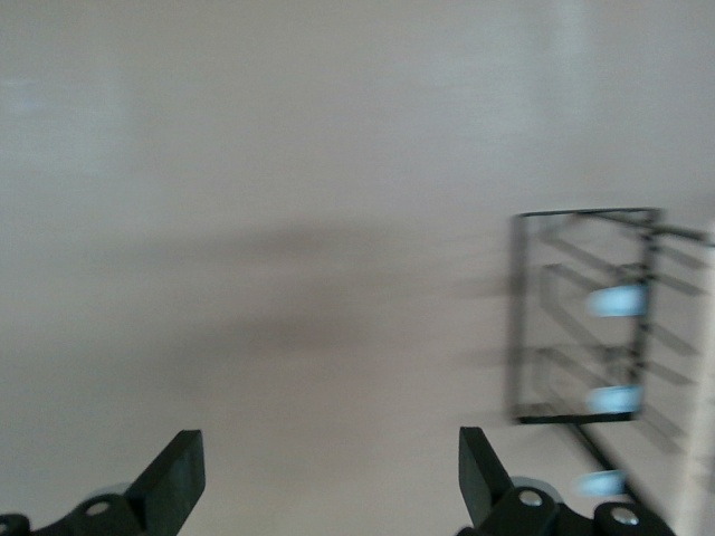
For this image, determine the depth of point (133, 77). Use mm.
roughly 401 mm
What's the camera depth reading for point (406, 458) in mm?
roughly 493 mm
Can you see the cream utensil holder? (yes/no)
no
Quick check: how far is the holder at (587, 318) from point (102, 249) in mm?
roughly 505 mm
